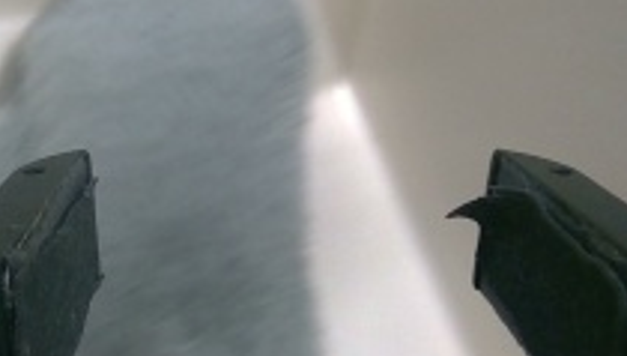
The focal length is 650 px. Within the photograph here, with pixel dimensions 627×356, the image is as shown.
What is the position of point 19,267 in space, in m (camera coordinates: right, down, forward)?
(-0.034, 0.010, 0.071)

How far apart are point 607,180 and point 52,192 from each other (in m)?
0.145

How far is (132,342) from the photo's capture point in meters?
0.199

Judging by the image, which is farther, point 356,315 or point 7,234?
point 356,315

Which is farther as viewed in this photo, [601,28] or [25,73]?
[25,73]

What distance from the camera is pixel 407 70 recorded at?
23.3 cm

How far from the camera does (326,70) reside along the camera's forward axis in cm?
26.2

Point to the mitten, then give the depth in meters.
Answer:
[168, 151], 0.229 meters

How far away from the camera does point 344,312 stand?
0.226 m

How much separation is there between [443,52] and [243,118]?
7.6 cm

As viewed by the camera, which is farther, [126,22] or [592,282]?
[126,22]

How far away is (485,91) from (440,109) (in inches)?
0.82

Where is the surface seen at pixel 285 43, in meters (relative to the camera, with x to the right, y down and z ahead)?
(-0.012, -0.053, 0.261)

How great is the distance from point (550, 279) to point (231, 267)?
0.470ft

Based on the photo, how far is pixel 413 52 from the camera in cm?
22.9

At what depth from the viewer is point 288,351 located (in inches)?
8.50

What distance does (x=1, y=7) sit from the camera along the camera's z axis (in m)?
0.224

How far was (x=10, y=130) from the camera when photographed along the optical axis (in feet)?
0.706

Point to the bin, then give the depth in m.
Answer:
(541, 31), 0.185 m
